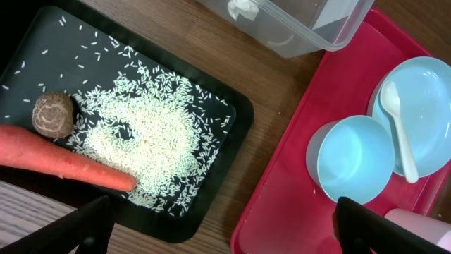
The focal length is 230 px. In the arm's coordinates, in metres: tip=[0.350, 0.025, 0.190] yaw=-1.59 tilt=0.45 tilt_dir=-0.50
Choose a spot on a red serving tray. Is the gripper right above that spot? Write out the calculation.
Red serving tray: at (284, 226)
Going straight down, the gripper lands at: (190, 145)
Offset right in the picture ≈ 0.135 m
Offset up in the picture ≈ -0.121 m
Picture right, in the arm's axes = (cos(yaw), sin(yaw)) = (cos(-1.59), sin(-1.59)) = (-0.019, -1.000)
Picture up, in the arm's axes = (-sin(yaw), cos(yaw)) = (1.000, -0.019)
Move = offset right × picture right + offset up × picture up = 0.135 × (-0.019, -1.000) + (-0.121) × (1.000, -0.019) = (-0.124, -0.133) m
New position = tip + move = (0.350, 0.025) + (-0.124, -0.133) = (0.226, -0.108) m
Length of the move = √((-0.124)² + (-0.133)²) = 0.182 m
Lined up (within 0.02 m)? 0.182 ≥ 0.02, so no
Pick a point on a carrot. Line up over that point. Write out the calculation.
Carrot: at (29, 152)
Going straight down, the gripper lands at: (190, 145)
Offset right in the picture ≈ -0.159 m
Offset up in the picture ≈ 0.000 m
Picture right, in the arm's axes = (cos(yaw), sin(yaw)) = (cos(-1.59), sin(-1.59)) = (-0.019, -1.000)
Picture up, in the arm's axes = (-sin(yaw), cos(yaw)) = (1.000, -0.019)
Move = offset right × picture right + offset up × picture up = -0.159 × (-0.019, -1.000) + 0.000 × (1.000, -0.019) = (0.003, 0.159) m
New position = tip + move = (0.350, 0.025) + (0.003, 0.159) = (0.353, 0.184) m
Length of the move = √(0.003² + 0.159²) = 0.159 m
Lined up before the move (within 0.02 m)? 0.159 ≥ 0.02, so no
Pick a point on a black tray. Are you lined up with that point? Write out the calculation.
Black tray: at (174, 229)
Going straight down, the gripper lands at: (190, 145)
Offset right in the picture ≈ -0.020 m
Offset up in the picture ≈ -0.105 m
Picture right, in the arm's axes = (cos(yaw), sin(yaw)) = (cos(-1.59), sin(-1.59)) = (-0.019, -1.000)
Picture up, in the arm's axes = (-sin(yaw), cos(yaw)) = (1.000, -0.019)
Move = offset right × picture right + offset up × picture up = -0.020 × (-0.019, -1.000) + (-0.105) × (1.000, -0.019) = (-0.105, 0.022) m
New position = tip + move = (0.350, 0.025) + (-0.105, 0.022) = (0.245, 0.047) m
Length of the move = √((-0.105)² + 0.022²) = 0.107 m
Lined up (within 0.02 m)? 0.107 ≥ 0.02, so no
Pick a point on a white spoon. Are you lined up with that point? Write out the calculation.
White spoon: at (390, 102)
Going straight down, the gripper lands at: (190, 145)
Offset right in the picture ≈ 0.294 m
Offset up in the picture ≈ 0.059 m
Picture right, in the arm's axes = (cos(yaw), sin(yaw)) = (cos(-1.59), sin(-1.59)) = (-0.019, -1.000)
Picture up, in the arm's axes = (-sin(yaw), cos(yaw)) = (1.000, -0.019)
Move = offset right × picture right + offset up × picture up = 0.294 × (-0.019, -1.000) + 0.059 × (1.000, -0.019) = (0.053, -0.295) m
New position = tip + move = (0.350, 0.025) + (0.053, -0.295) = (0.403, -0.270) m
Length of the move = √(0.053² + (-0.295)²) = 0.300 m
Lined up (within 0.02 m)? 0.300 ≥ 0.02, so no
